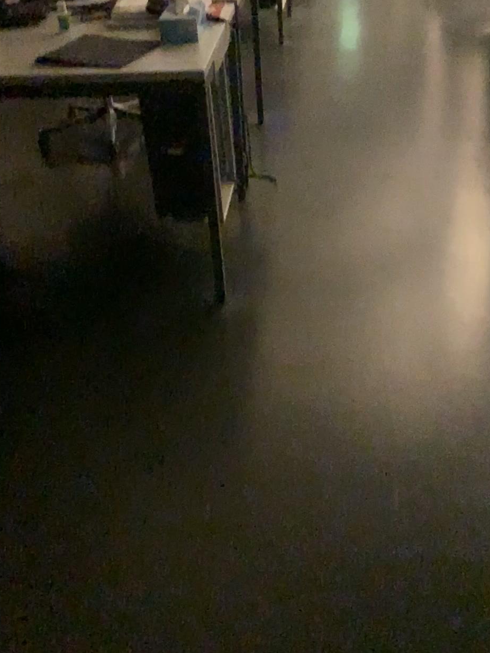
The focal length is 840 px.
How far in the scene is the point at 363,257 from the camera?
9.13 ft

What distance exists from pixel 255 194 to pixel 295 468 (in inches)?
61.5

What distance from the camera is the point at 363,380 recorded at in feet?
7.31

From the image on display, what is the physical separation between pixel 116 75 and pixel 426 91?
2.38m

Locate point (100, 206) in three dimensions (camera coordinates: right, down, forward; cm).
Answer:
(-57, -47, 328)

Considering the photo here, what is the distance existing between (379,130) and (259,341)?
1774 mm

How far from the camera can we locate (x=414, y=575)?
1.69 meters

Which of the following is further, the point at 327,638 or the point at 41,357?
the point at 41,357

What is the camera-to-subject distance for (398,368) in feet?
7.41

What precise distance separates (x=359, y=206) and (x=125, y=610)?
6.19ft

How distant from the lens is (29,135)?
4.04m

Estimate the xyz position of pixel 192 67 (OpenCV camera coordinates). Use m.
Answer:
(-0.15, -0.74, 2.35)

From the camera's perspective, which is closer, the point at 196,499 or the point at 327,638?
the point at 327,638

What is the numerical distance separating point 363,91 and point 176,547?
3127 mm

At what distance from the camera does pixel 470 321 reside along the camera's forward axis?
2424mm

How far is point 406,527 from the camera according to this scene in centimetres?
179

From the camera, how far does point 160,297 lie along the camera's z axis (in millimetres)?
2660

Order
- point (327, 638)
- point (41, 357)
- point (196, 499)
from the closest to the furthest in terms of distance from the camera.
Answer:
point (327, 638), point (196, 499), point (41, 357)

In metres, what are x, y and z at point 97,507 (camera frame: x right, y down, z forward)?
(-0.33, 0.40, 1.91)

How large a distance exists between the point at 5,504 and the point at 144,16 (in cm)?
163

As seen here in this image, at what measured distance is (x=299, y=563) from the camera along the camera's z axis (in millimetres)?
1736

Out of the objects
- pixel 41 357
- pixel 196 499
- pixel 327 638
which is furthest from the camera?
pixel 41 357
